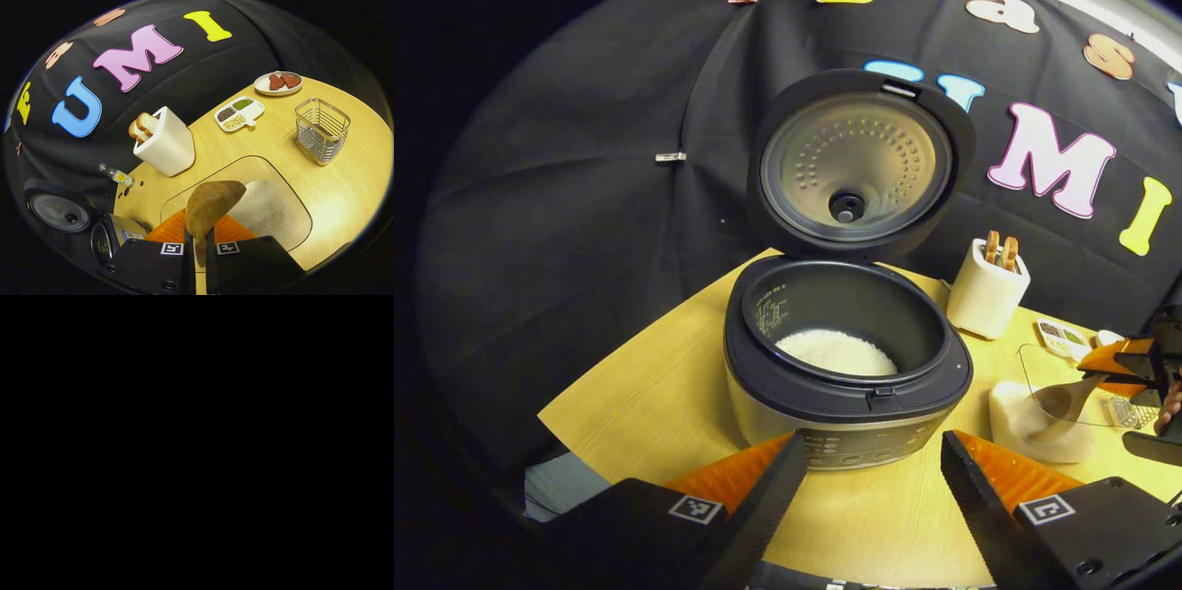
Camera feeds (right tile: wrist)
The distance from the camera to the rice cooker located at (845, 379) comes out to 219 mm.
Comparing pixel (955, 462) with pixel (899, 509), the object at greater depth is pixel (899, 509).
In this image, the depth of pixel (829, 479) is roughly 270 mm.
The straight-line distance between the rice cooker located at (845, 379) and pixel (899, 509) is 190 mm.
The distance from the camera to pixel (1077, 162) is 475 mm.
Subtracting the depth of pixel (809, 141) from that of pixel (886, 196) gives 55 mm.
